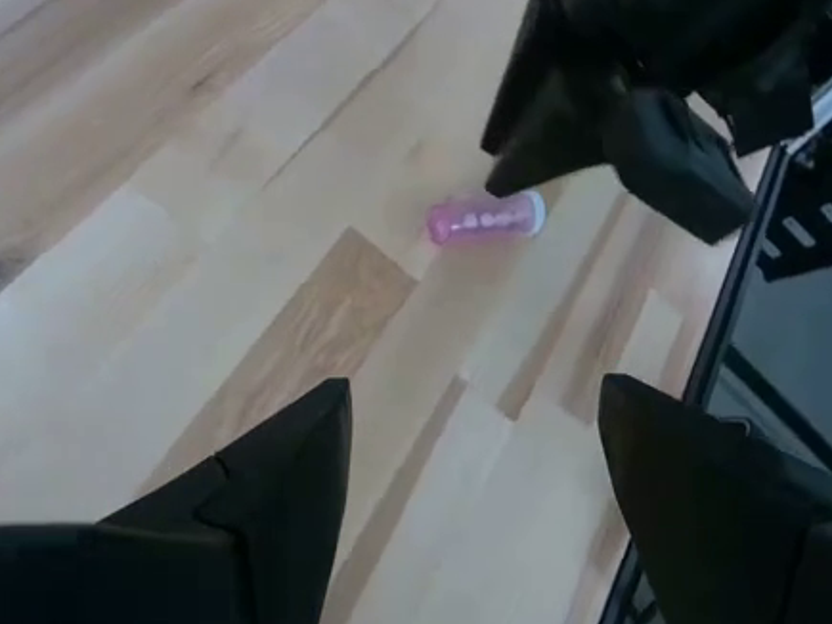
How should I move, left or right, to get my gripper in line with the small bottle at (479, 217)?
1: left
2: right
2
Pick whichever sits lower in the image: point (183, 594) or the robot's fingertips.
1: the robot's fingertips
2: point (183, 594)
2
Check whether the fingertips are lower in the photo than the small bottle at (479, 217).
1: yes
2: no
1
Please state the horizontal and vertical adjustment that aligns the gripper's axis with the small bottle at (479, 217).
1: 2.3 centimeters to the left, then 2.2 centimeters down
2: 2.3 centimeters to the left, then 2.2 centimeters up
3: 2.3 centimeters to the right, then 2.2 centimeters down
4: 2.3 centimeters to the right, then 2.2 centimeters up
3
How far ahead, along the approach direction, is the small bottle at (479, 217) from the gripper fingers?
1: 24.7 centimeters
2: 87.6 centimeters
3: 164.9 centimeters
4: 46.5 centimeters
1
